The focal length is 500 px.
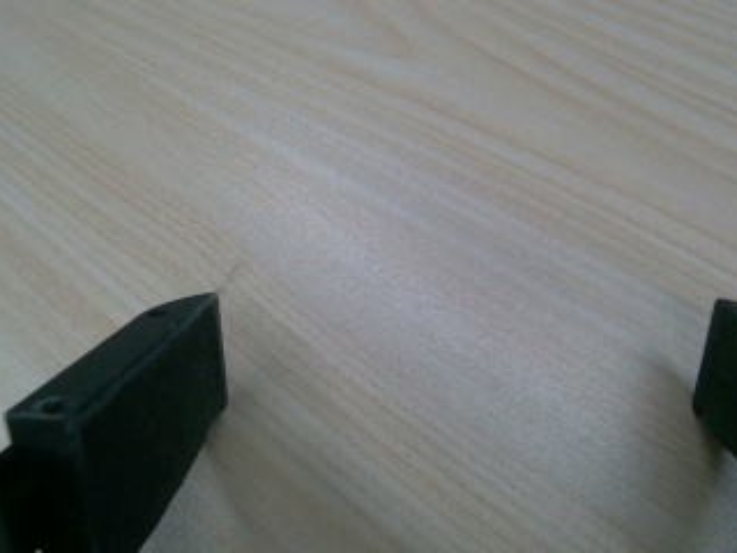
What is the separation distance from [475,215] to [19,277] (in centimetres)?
10.3

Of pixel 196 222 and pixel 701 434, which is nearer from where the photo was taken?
pixel 701 434

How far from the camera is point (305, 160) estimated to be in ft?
0.42

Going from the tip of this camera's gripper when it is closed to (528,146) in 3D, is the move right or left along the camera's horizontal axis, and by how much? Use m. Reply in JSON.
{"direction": "right", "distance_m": 0.023}

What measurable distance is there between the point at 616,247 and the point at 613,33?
0.247 ft

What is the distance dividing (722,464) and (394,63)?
12.4cm

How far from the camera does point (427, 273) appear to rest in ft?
0.36

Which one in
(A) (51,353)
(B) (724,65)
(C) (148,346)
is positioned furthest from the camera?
(B) (724,65)

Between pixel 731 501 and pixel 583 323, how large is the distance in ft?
0.13

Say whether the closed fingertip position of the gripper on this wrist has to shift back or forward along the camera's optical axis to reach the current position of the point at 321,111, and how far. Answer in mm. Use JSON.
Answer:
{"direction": "forward", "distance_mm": 23}

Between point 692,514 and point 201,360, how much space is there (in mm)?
88

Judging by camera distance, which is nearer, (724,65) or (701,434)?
(701,434)

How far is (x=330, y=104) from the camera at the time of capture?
135 millimetres

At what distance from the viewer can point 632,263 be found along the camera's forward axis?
10.7cm

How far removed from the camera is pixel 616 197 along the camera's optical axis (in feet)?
0.38

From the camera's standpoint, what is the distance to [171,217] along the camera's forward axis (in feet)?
0.40

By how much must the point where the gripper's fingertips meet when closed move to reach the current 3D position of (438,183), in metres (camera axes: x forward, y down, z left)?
(0.010, -0.029, 0.001)

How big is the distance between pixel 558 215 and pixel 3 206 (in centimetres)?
13.2

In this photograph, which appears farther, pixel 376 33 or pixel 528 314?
pixel 376 33

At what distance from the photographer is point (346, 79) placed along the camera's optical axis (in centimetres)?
13.9

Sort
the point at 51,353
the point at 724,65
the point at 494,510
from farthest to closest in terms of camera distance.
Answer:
the point at 724,65, the point at 51,353, the point at 494,510

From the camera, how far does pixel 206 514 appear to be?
0.298 ft

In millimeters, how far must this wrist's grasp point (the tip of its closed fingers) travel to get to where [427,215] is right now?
22

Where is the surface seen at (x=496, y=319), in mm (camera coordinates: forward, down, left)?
(103, 9, -27)

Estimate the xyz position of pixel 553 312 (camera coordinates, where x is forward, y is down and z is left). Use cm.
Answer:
(10.3, 0.8, -3.9)

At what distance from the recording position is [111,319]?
0.11m

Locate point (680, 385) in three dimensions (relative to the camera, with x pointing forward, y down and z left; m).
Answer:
(0.094, 0.022, -0.062)
